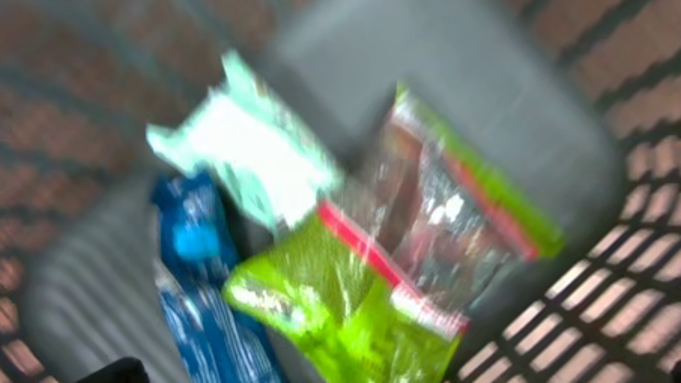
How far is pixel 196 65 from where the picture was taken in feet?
0.93

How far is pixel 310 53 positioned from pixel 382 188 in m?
0.11

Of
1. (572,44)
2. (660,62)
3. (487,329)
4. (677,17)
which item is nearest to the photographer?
(677,17)

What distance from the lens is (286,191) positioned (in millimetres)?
285

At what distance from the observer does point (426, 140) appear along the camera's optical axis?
28.9cm

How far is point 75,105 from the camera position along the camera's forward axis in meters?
0.25

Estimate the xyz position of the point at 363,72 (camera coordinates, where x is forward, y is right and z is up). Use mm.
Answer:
(316, 16, 76)

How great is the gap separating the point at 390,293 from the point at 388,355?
34mm

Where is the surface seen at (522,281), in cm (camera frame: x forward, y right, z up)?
(29.9, 11.7, -5.8)

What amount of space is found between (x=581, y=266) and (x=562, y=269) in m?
0.01

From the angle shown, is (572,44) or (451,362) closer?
(572,44)

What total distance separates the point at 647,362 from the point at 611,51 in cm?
16.1

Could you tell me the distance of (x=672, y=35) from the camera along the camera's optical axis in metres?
0.20

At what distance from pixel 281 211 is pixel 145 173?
97 mm

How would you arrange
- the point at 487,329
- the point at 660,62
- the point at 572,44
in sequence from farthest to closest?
the point at 487,329, the point at 572,44, the point at 660,62

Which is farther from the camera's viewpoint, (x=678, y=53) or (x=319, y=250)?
(x=319, y=250)

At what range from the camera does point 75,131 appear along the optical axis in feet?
0.86

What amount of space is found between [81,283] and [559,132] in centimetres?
32.3

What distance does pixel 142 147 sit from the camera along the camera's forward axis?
0.31 meters

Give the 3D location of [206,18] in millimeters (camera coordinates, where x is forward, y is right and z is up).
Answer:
(259, -66, 87)

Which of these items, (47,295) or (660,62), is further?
(47,295)

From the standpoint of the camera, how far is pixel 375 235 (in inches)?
10.60

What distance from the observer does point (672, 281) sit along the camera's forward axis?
200 mm
